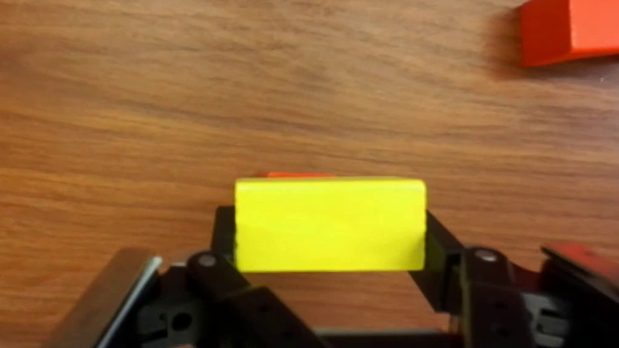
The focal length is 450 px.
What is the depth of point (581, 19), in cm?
18.8
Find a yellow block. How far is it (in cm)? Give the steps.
Position in the image: (330, 227)
Edge pixels: (235, 224), (426, 224)
Span in pixels = 426 - 235 = 191 px
Real span ≈ 6.1 cm
Depth = focal length * real span / span in pixels = 450 * 6.1 / 191 = 14.4 cm
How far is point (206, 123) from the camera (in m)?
0.208
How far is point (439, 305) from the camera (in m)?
0.136
